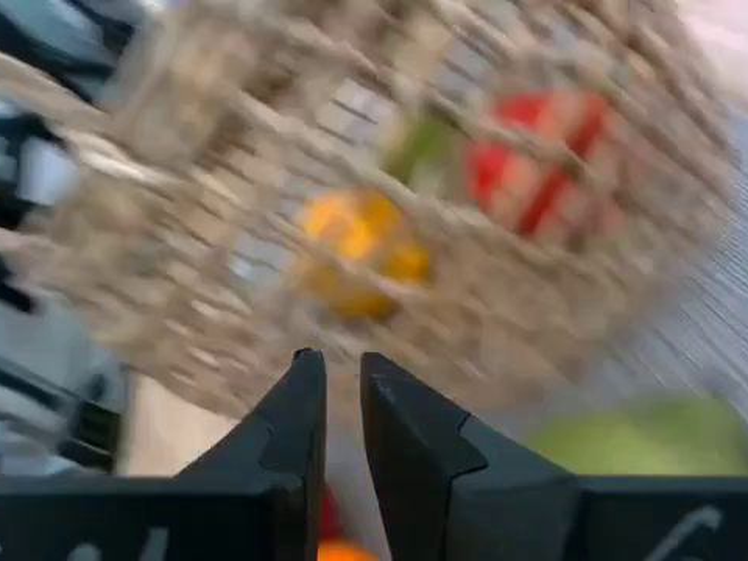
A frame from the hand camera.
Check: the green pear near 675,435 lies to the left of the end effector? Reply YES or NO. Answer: NO.
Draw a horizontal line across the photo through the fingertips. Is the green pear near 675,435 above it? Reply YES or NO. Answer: NO.
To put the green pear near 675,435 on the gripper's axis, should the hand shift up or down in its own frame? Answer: Down.
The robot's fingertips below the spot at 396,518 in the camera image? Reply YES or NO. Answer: NO.
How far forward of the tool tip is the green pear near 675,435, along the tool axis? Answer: Roughly 3.1 centimetres.
